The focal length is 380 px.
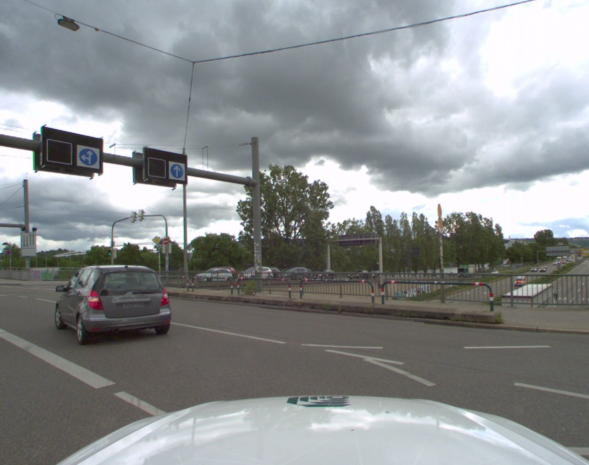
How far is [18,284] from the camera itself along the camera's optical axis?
3719 cm

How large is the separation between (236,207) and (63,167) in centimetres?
5225

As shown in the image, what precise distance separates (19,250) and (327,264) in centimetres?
4380

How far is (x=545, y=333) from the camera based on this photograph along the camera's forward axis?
24.4ft

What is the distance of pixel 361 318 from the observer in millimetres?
10441

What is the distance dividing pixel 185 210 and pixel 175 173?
59.9ft

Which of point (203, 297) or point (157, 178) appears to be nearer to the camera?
point (157, 178)

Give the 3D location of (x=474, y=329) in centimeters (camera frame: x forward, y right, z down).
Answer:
(811, 401, 215)

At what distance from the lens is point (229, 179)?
18245mm

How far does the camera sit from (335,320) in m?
10.00

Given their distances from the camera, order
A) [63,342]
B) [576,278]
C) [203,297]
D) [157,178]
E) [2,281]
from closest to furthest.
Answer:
[63,342]
[576,278]
[157,178]
[203,297]
[2,281]

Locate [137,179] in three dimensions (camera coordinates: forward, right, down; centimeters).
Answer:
(1550, -624, -204)

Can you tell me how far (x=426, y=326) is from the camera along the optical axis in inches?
347

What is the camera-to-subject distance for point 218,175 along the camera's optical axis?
17863mm

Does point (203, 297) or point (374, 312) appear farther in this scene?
point (203, 297)

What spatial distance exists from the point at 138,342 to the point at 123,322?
667 millimetres

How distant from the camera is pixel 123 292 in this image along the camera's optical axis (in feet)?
24.4

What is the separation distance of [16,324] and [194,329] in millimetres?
5904

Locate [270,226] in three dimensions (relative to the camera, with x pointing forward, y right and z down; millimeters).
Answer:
(61676, -3794, -898)

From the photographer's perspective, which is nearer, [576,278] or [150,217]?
[576,278]

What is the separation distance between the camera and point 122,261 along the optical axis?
152 feet

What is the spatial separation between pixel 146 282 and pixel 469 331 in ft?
24.4

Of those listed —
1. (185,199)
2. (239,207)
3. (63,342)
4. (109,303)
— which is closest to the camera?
(109,303)
